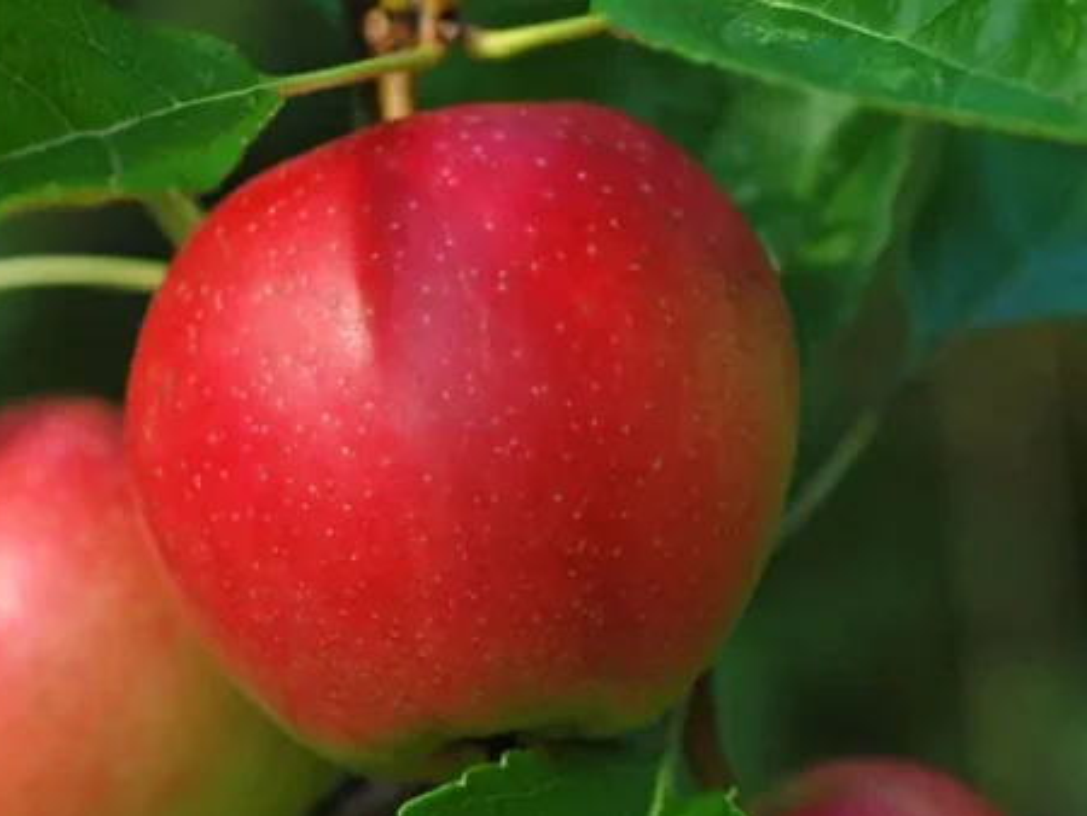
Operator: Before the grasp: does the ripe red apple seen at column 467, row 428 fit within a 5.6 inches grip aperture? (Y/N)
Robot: Y.
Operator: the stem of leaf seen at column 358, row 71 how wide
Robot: 0.1 inches.
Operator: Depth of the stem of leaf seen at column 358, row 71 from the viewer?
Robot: 14.1 inches.
